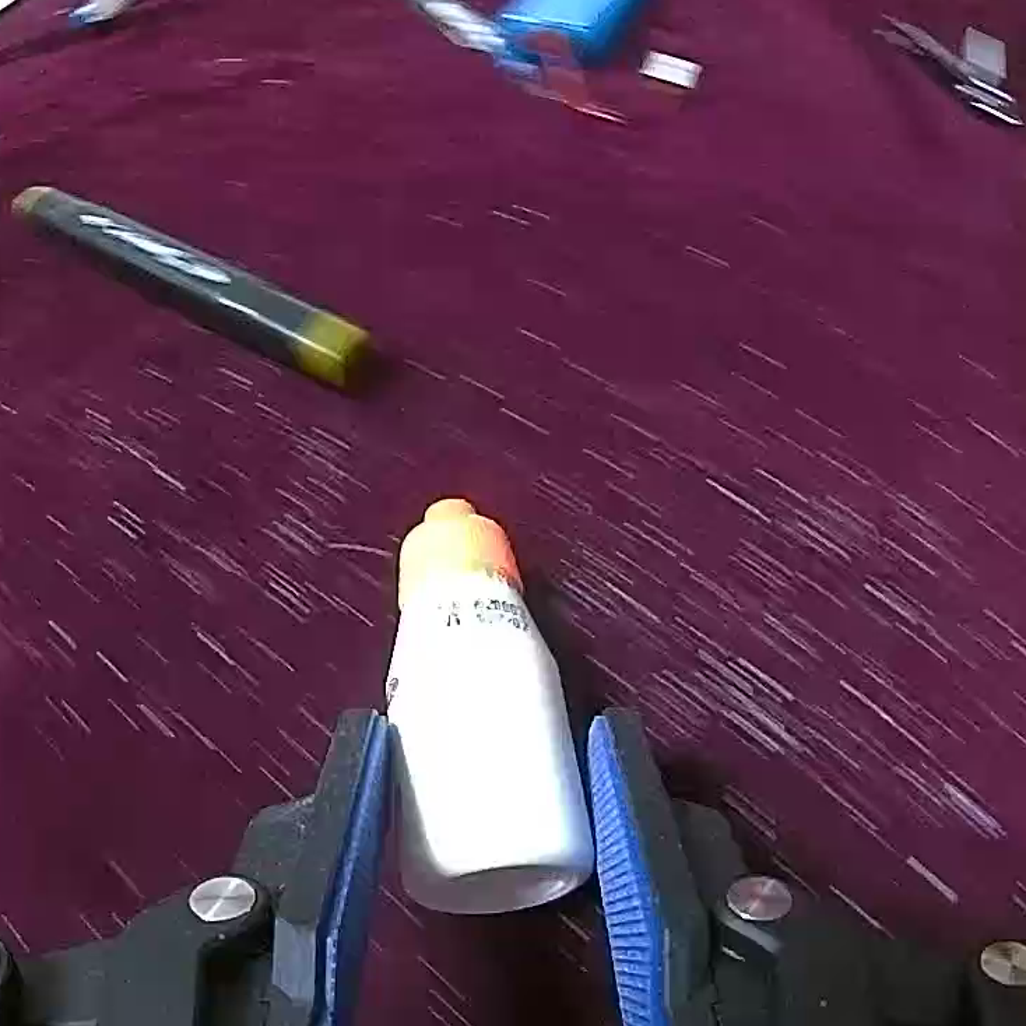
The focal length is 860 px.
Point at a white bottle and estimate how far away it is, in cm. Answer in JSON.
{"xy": [474, 701], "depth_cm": 11.6}
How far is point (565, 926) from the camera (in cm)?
12.7
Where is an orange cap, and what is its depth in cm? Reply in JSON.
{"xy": [452, 537], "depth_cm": 14.5}
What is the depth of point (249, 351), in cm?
20.3
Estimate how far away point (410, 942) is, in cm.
12.8
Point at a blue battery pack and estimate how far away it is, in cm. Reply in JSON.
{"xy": [583, 0], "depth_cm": 26.2}
